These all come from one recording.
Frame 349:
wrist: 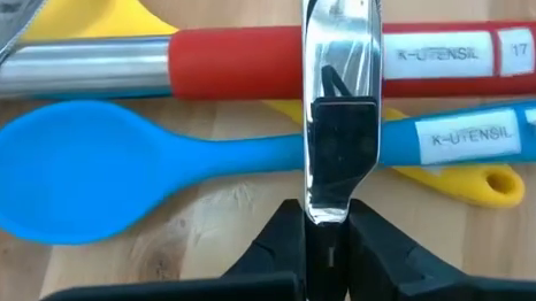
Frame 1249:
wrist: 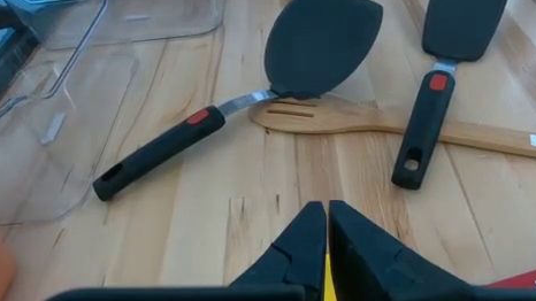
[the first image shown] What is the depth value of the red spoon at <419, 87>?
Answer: 3.9 inches
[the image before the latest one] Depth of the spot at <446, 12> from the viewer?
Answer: 5.1 inches
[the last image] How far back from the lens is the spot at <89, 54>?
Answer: 18.3 inches
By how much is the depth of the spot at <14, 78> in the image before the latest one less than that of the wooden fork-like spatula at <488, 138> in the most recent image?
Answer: 6.6 inches
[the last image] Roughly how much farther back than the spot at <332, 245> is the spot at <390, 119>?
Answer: 9.0 inches
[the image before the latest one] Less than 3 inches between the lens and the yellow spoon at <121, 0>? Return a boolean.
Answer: false
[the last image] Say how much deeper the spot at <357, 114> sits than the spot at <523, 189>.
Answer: 2.6 inches
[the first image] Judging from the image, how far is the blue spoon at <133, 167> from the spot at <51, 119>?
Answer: 1.1 inches
